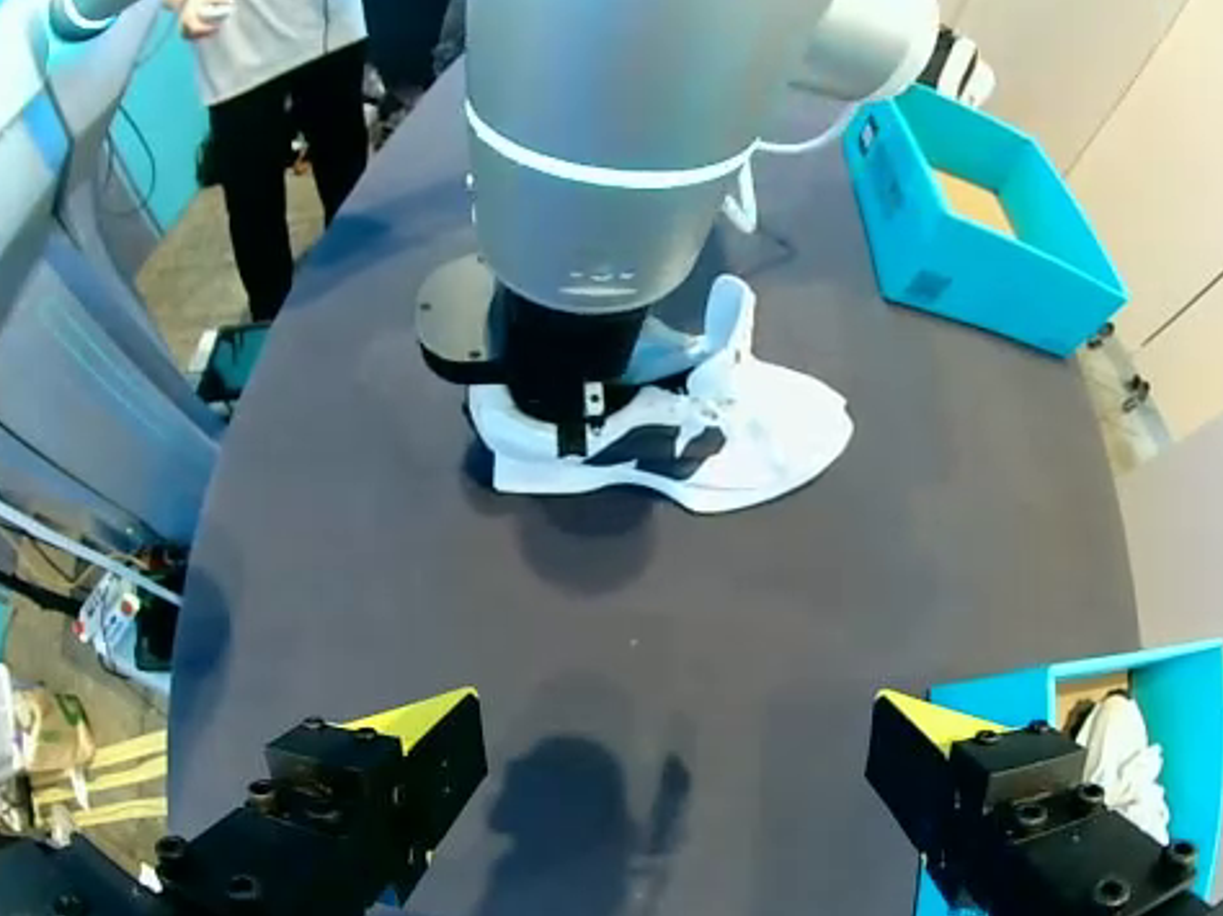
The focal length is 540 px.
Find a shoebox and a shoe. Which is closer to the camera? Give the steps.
Shoebox: at (979, 230), depth ≈ 42.5 cm
Shoe: at (726, 442), depth ≈ 37.8 cm
Comparison: 37.8 < 42.5
Closer to the camera: shoe
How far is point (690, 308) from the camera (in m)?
0.494
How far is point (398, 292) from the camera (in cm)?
45.3
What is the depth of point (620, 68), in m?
0.096
